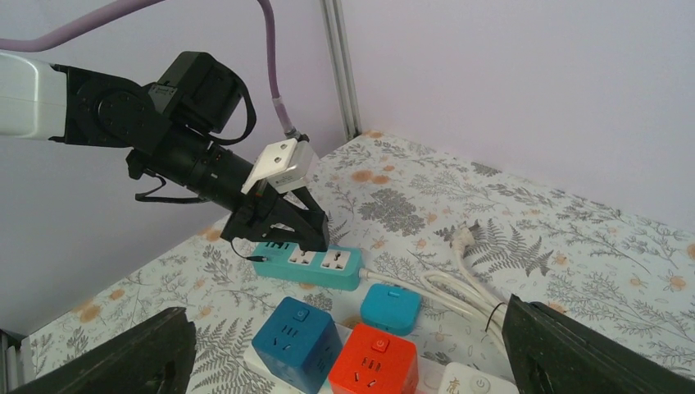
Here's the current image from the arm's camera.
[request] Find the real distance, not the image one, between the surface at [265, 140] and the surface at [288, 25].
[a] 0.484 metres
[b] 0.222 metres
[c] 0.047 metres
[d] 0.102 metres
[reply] b
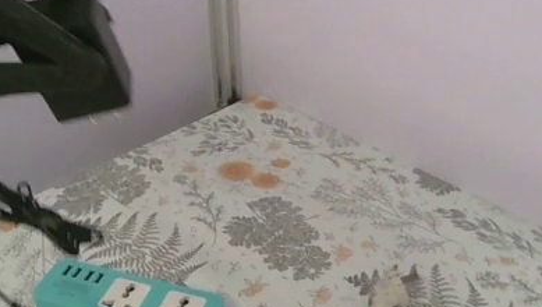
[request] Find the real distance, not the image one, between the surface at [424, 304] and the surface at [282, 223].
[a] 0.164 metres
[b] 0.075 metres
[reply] a
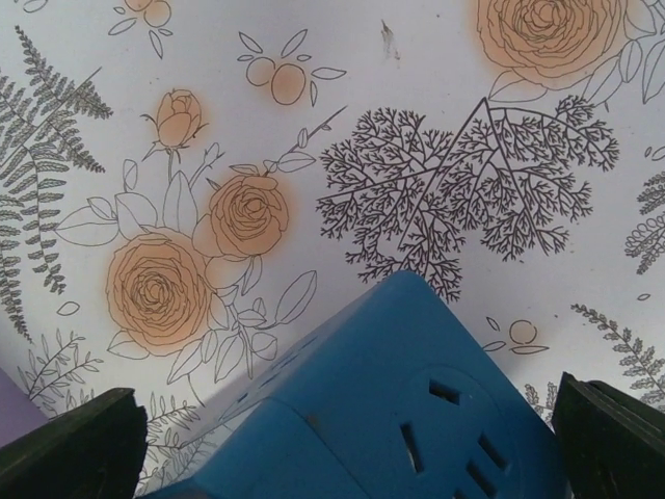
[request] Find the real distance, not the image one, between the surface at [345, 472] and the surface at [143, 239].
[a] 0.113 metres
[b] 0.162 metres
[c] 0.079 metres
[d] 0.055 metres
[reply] a
